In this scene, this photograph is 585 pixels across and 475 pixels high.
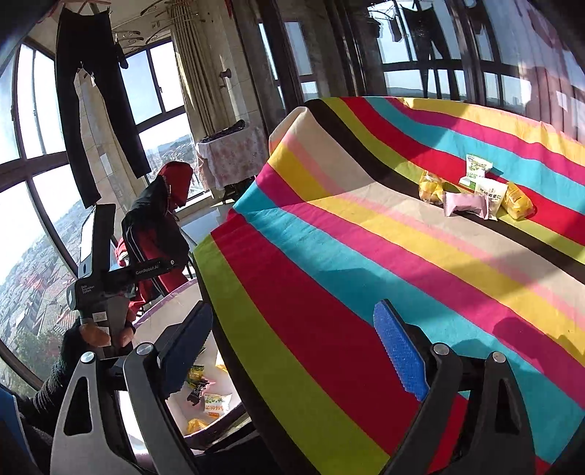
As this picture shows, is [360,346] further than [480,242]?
No

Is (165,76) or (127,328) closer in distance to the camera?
(127,328)

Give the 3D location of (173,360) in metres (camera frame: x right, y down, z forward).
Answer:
(-0.045, 0.044, 0.068)

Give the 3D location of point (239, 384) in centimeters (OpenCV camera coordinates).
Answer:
(-4.6, 12.0, 16.0)

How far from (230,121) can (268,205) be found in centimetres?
222.0

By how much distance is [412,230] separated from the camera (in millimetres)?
273

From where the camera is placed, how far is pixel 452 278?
193mm

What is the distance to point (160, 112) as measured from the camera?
75.77 inches

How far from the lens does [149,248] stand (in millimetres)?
641

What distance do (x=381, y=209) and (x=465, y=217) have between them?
0.458 feet

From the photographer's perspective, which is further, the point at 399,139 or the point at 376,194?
the point at 399,139

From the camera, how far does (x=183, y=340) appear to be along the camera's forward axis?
7.8 centimetres

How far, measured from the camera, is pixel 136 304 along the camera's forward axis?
74.9 centimetres

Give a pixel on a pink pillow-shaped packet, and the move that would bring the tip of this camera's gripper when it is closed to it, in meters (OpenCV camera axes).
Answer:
[466,205], offset (0.253, -0.093, 0.127)

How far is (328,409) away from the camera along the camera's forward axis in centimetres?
13.0

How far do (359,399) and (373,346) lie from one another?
4.8cm

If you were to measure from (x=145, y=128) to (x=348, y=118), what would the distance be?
2.61 meters

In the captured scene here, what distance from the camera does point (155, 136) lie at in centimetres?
201.7

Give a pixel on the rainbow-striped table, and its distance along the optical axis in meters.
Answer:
(365, 277), 0.228 meters
